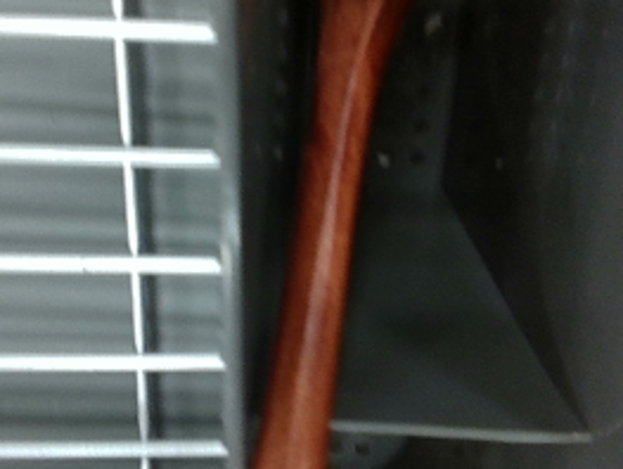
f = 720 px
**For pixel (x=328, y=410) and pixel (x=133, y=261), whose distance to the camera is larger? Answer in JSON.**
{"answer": "pixel (x=133, y=261)"}

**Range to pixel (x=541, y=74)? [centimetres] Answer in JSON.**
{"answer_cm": 12.6}

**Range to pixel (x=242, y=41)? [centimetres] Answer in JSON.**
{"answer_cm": 7.6}

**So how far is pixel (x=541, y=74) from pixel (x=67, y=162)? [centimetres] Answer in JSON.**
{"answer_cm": 13.0}

